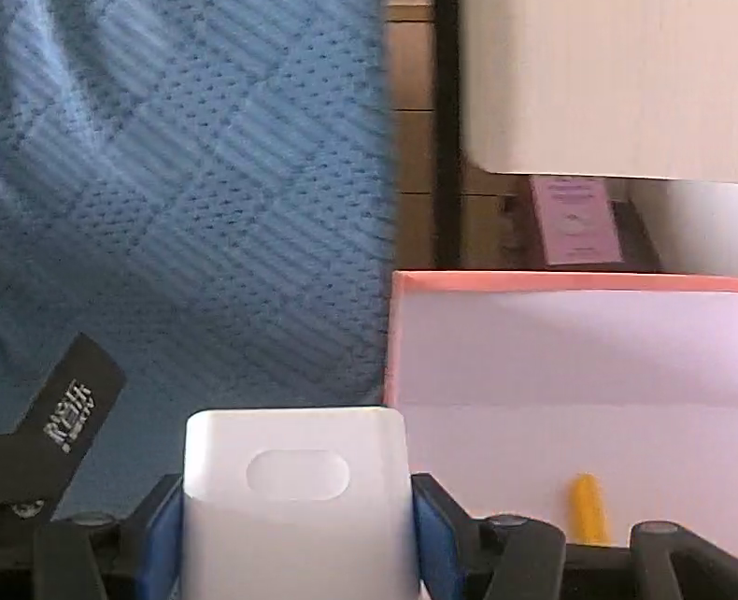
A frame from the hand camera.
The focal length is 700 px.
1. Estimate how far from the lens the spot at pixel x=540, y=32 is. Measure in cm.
39
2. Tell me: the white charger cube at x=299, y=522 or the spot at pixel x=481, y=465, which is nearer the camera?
white charger cube at x=299, y=522
